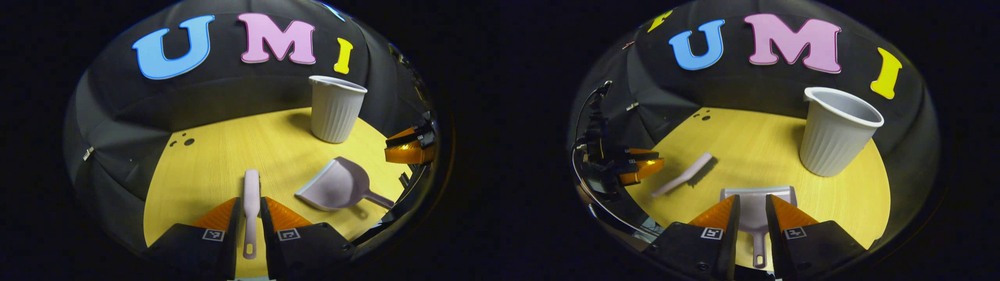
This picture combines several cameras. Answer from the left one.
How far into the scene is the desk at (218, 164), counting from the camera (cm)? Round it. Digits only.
40
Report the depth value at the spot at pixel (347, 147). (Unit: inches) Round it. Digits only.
15
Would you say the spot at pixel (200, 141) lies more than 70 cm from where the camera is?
Nope
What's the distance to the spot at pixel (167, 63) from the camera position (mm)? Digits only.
282
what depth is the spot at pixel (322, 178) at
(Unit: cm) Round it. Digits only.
29
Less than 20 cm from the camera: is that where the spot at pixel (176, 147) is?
Nope
